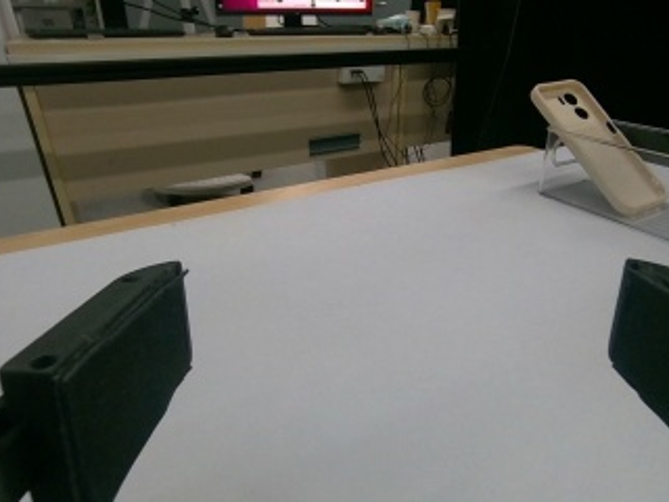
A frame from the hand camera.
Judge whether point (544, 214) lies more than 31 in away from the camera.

No

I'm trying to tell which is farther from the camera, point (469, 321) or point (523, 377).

Point (469, 321), it's more distant.

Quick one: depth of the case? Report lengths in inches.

Maybe 18.2 in.

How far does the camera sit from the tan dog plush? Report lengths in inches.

The camera can't see the tan dog plush from here.

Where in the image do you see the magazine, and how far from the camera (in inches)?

I can't see the magazine here.

